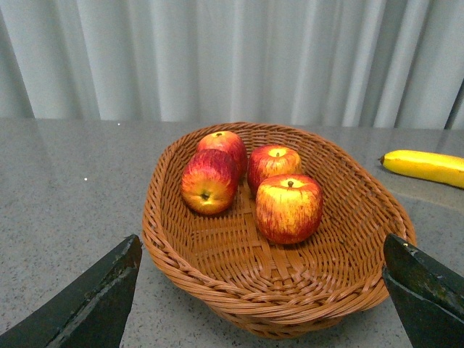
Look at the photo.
Compared with the jaws, the apples at pixel [288, 209] is off to the right.
Looking through the camera, the apples at pixel [288, 209] is about 26.1 cm away.
